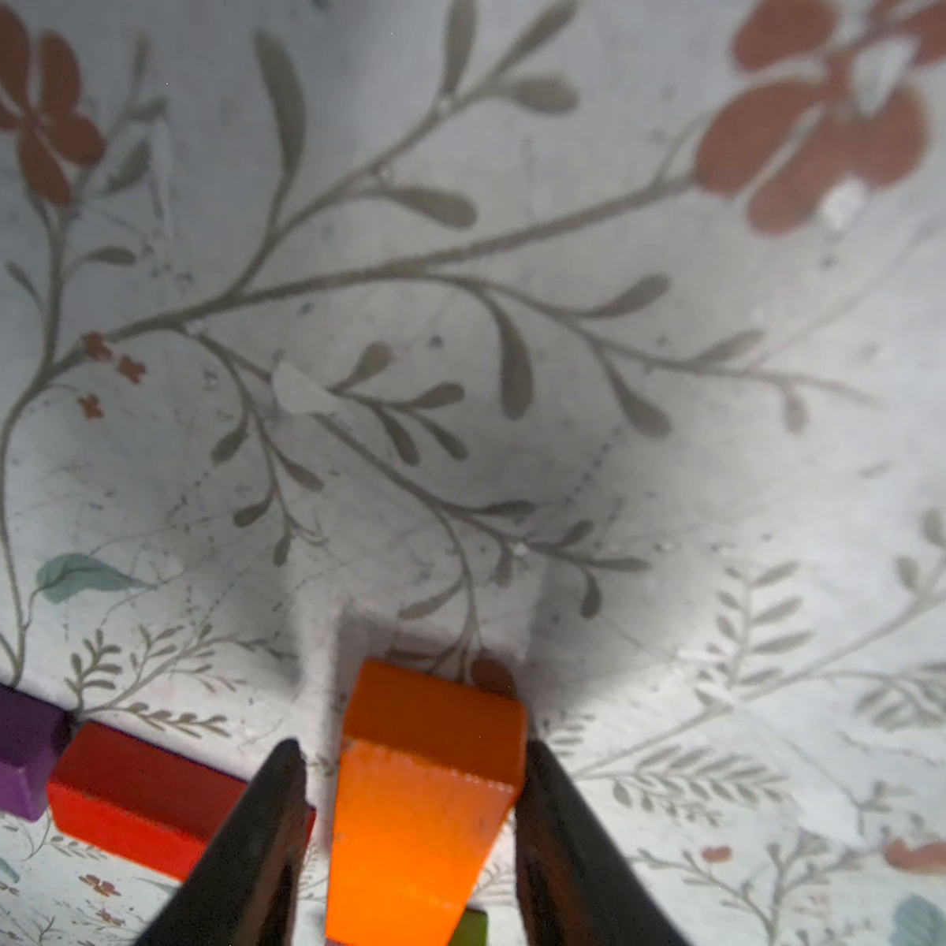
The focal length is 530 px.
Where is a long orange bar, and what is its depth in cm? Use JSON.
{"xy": [433, 737], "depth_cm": 8.5}
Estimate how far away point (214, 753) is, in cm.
12.5
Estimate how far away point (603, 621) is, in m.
0.08
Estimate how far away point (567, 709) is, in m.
0.09
